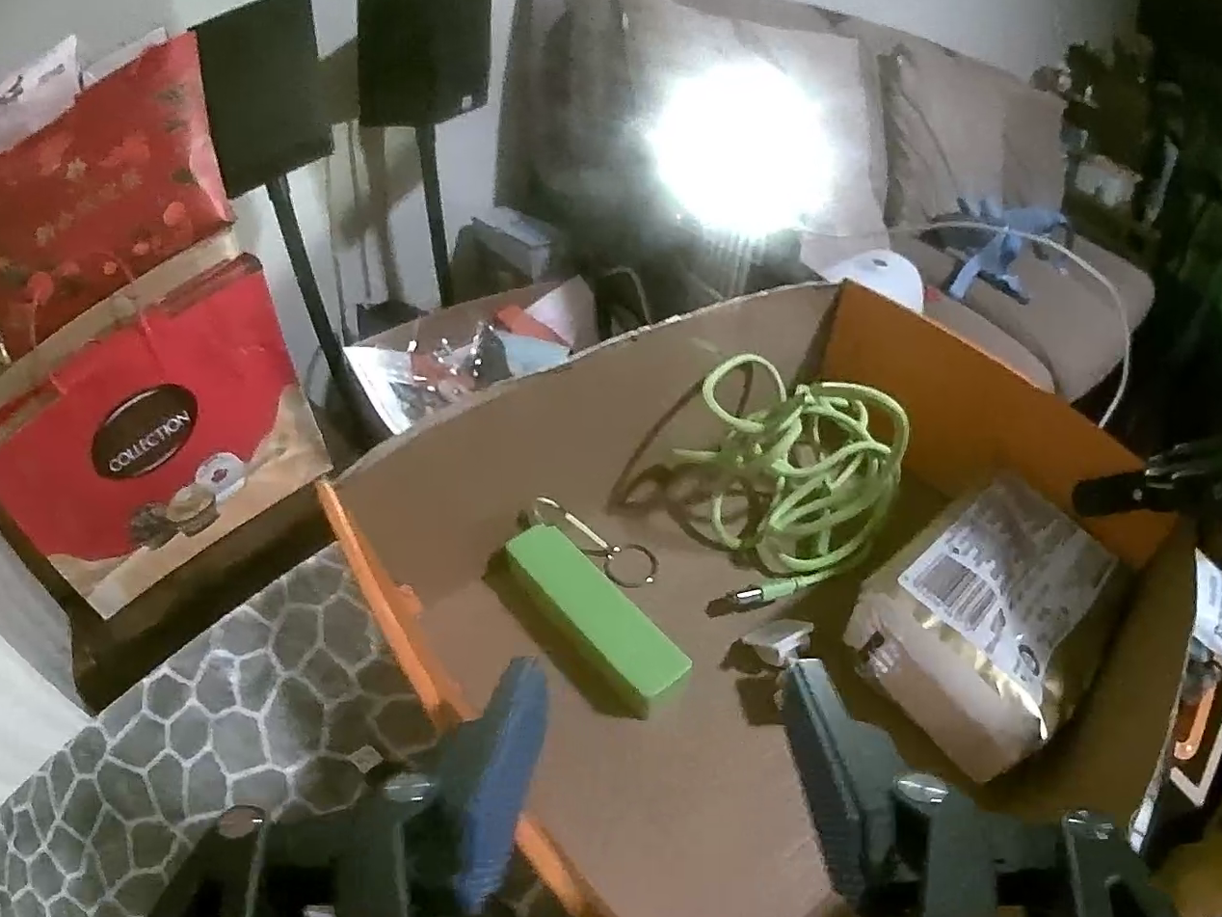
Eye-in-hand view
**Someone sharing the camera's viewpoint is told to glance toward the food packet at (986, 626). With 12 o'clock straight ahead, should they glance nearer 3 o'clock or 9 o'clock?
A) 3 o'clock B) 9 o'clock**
A) 3 o'clock

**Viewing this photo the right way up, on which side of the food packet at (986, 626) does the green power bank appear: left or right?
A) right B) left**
B) left

